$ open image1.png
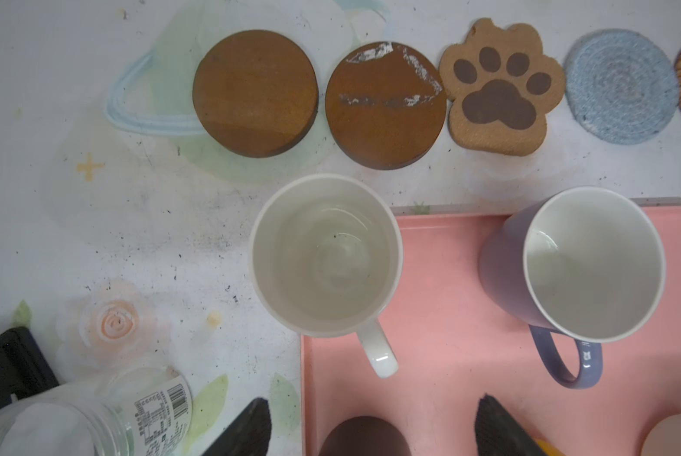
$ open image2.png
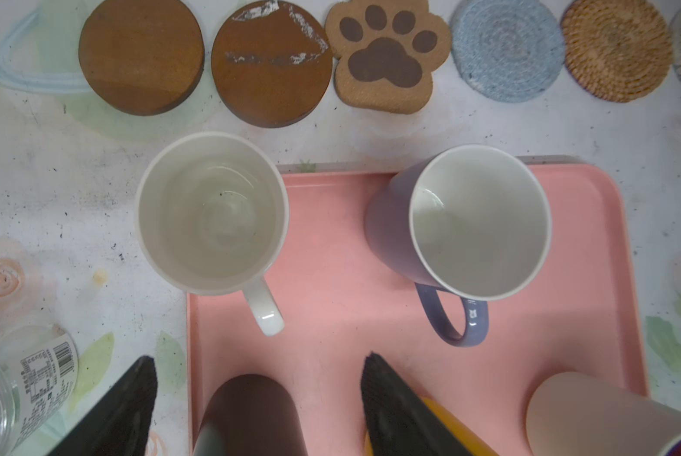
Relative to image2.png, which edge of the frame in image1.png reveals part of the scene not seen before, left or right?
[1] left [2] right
1
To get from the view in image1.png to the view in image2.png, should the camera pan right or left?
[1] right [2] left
1
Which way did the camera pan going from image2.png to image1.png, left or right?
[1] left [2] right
1
